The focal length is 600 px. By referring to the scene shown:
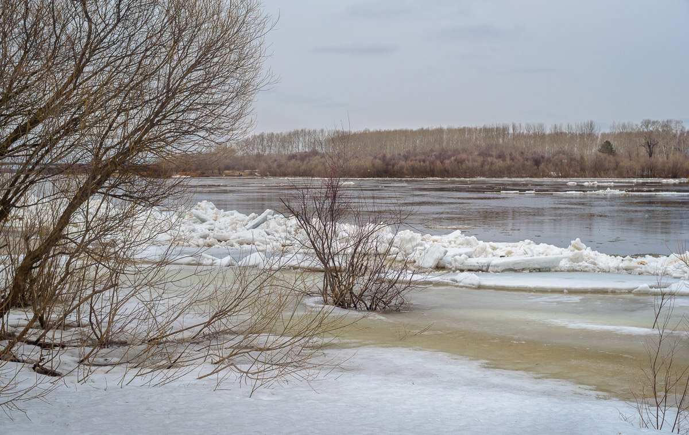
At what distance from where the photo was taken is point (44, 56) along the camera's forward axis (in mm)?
6199

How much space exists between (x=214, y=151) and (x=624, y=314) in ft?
19.5

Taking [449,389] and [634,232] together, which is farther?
[634,232]

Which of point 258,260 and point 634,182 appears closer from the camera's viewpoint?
point 258,260

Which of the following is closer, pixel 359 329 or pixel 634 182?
pixel 359 329

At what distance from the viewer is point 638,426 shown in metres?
4.34

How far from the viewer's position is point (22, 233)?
602 cm

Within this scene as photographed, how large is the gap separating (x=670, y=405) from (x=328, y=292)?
4752 millimetres

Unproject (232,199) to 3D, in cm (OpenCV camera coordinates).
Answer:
(-623, -97, 3319)

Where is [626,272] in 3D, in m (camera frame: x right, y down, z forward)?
(5.25, 1.02, 11.12)

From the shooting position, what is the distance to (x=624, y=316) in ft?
26.1

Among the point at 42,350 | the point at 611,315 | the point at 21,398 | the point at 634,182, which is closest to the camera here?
the point at 21,398

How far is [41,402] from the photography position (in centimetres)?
446

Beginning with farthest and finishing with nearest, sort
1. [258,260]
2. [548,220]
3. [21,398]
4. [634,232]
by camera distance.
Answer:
[548,220], [634,232], [258,260], [21,398]

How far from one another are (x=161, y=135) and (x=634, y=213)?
2129 centimetres

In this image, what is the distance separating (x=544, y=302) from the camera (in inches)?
352

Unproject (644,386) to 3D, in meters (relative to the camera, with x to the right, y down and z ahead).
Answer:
(2.68, 1.51, 5.34)

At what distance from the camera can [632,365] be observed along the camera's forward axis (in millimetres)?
5910

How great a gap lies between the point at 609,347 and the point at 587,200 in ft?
88.5

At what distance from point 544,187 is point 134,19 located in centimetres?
4505

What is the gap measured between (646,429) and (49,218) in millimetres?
5849

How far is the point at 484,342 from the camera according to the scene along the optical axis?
6.75m

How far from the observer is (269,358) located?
6055 mm
